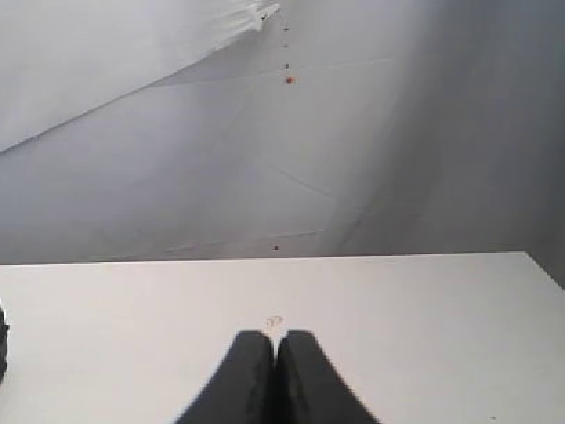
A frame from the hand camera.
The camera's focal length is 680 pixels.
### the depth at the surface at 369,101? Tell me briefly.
Roughly 1.014m.

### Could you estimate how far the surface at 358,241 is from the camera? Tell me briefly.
Roughly 1.090m.

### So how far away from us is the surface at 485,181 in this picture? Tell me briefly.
Roughly 1.074m from the viewpoint.

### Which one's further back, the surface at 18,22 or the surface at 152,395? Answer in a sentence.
The surface at 18,22 is further away.

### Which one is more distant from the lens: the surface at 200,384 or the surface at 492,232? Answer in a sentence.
The surface at 492,232 is the farther one.

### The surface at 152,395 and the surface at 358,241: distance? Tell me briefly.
Around 0.631m, point to point.

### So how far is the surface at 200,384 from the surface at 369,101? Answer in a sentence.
It's about 0.607m.

